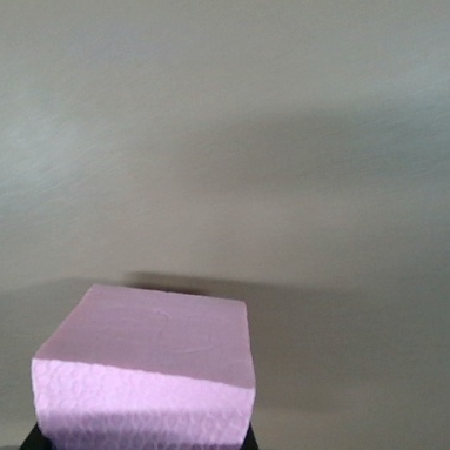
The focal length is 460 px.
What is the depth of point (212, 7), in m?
0.18
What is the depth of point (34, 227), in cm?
20.4
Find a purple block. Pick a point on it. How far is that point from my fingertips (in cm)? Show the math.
Where the fingertips would meet: at (146, 439), depth ≈ 16.4 cm
Purple block: at (143, 378), depth ≈ 12.0 cm
Ahead = object depth - fingertip depth = 12.0 - 16.4 = -4.4 cm
Right of the fingertips ≈ 0.2 cm
Down from the fingertips ≈ -3.3 cm
Total distance = sqrt(ahead^2 + right^2 + down^2) = sqrt((-4.4)^2 + 0.2^2 + (-3.3)^2) = 5.5 cm
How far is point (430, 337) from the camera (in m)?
0.20
